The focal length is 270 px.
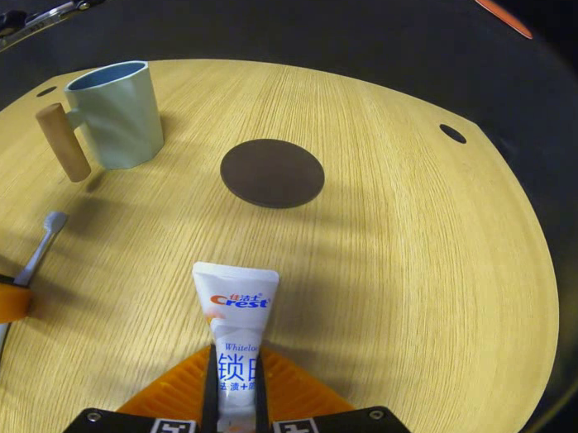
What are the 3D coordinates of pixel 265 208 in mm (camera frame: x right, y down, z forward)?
(-17, -6, 186)

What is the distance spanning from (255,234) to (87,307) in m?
0.124

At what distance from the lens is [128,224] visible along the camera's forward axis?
160 mm

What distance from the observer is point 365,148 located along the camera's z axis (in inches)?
10.12

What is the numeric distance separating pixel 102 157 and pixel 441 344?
30.9 cm

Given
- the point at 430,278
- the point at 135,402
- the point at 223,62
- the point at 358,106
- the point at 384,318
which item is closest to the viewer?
the point at 135,402

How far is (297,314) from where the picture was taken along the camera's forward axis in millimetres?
142

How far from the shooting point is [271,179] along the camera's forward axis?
205 millimetres

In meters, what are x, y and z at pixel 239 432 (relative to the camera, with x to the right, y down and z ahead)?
(-0.014, 0.101, 0.073)

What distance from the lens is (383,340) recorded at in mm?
140

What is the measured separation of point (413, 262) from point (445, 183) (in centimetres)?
12.9

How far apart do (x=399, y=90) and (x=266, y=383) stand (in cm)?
49.9

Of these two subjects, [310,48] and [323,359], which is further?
[310,48]

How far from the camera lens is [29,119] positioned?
9.81 inches

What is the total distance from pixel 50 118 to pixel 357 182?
23.7 cm

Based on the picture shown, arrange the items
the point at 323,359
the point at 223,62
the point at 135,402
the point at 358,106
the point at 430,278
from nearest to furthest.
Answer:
the point at 135,402, the point at 323,359, the point at 430,278, the point at 358,106, the point at 223,62

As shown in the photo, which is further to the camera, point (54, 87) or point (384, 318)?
point (54, 87)

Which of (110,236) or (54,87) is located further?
(54,87)

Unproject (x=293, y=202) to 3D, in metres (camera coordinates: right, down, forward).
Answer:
(0.004, -0.012, 0.194)

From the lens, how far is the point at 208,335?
0.412 ft

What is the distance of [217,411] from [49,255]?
0.551 feet

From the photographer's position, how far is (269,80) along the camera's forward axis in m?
0.340

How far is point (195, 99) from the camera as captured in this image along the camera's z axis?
28.1 centimetres
